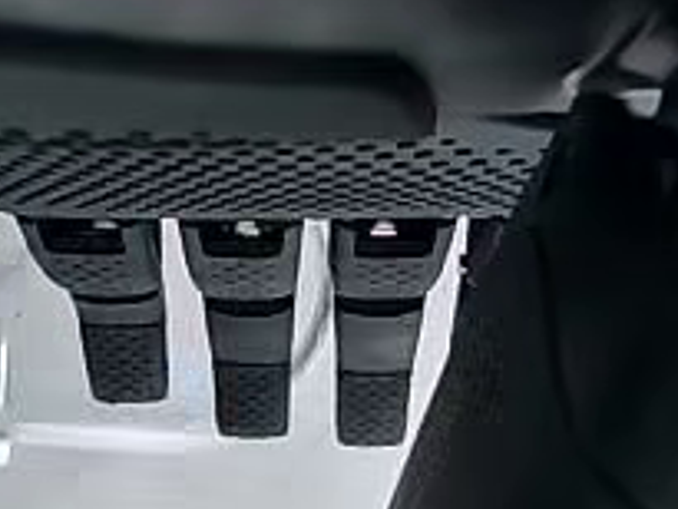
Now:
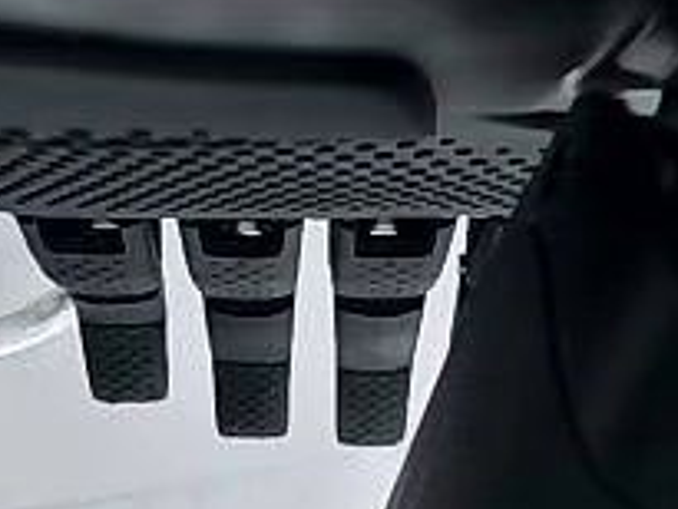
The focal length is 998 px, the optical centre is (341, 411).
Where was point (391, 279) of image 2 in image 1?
on the gripper
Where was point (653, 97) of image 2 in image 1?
on the gripper
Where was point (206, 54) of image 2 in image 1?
on the gripper
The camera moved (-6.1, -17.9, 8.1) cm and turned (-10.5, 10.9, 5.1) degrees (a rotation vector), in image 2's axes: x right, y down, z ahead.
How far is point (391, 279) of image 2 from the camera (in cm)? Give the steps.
Match in image 1: it moves with the camera, so can't triangulate
Depth ≈ 15.8 cm
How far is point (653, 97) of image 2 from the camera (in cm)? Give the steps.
Match in image 1: it moves with the camera, so can't triangulate
Depth ≈ 6.5 cm
